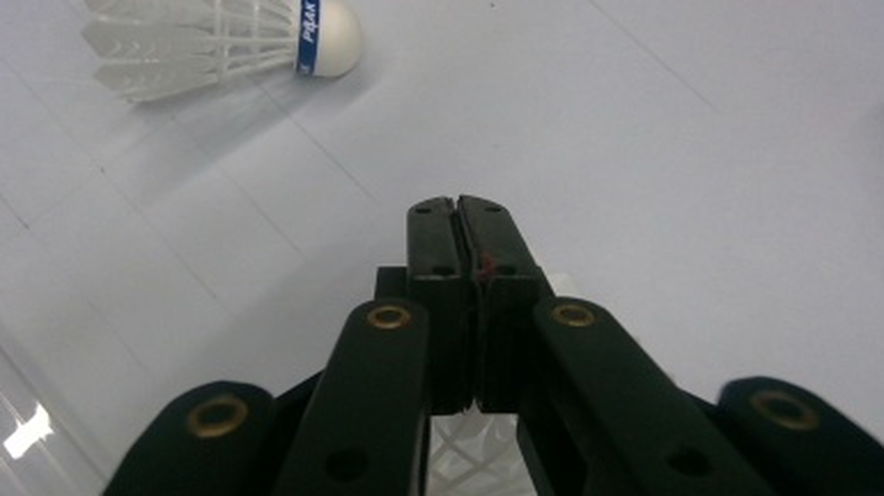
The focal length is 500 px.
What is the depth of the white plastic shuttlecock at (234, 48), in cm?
14.9
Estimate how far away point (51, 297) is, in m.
0.161
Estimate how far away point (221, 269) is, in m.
0.166
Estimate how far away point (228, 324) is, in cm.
16.2
